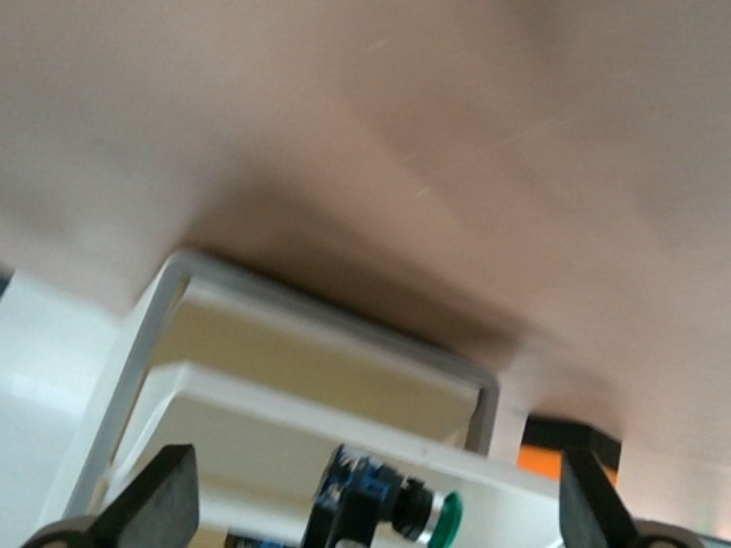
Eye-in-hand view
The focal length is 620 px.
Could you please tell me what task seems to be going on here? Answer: The gripper seems to be handling or reaching for a small dark part with a green end, near a white, box-like structure.
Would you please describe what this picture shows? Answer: Two dark gripper fingers reach in from the bottom edge, with a dark part with a green end between them, a white structure with a grey-rimmed opening behind, an orange and black object to the right, and a blurry brownish surface filling the top.
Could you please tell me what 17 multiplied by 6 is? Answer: 17 multiplied by 6 is 102.
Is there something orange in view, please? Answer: Yes, there is.
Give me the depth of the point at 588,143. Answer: 0.190 meters
